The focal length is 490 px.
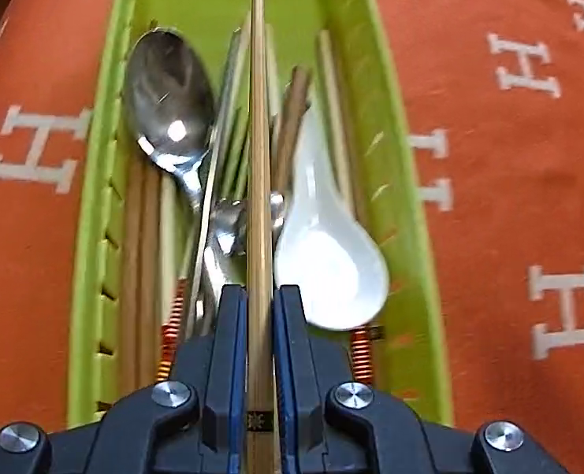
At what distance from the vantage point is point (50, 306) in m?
0.182

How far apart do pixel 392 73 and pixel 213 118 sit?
0.254 ft

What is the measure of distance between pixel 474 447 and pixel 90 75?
23.1cm

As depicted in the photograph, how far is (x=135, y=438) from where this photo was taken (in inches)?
2.78

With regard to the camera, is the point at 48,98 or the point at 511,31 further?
the point at 511,31

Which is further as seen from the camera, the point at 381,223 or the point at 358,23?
the point at 358,23

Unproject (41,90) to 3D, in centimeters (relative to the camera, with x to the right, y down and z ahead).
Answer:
(-12.7, -7.2, 21.4)

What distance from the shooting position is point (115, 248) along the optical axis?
7.05 inches

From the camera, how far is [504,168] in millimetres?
235

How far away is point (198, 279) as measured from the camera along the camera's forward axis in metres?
0.180

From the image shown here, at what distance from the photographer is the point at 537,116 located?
251mm

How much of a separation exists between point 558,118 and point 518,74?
0.120ft

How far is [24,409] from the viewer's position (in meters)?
0.166

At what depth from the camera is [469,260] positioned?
21.5 cm

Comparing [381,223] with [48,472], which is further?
[381,223]

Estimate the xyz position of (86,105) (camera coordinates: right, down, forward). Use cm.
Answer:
(-10.0, -6.3, 21.5)

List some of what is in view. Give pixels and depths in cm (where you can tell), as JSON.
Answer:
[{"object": "orange cloth", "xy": [568, 119], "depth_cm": 25.5}, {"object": "green tray", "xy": [411, 150]}]
